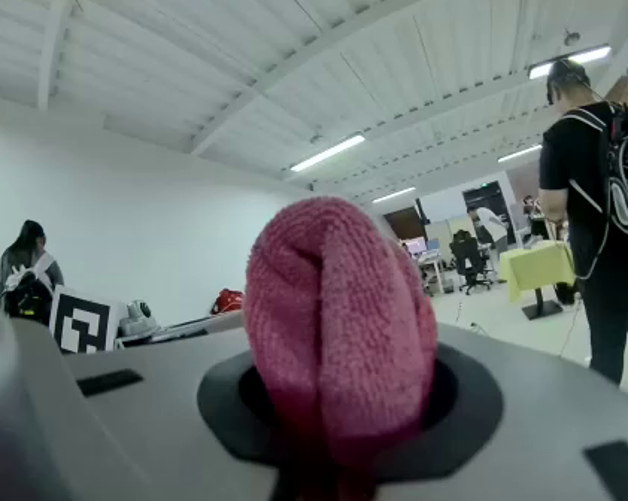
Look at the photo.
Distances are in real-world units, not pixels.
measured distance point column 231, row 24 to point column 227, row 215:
225 centimeters
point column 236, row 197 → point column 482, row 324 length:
358 centimeters
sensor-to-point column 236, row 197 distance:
315 centimeters
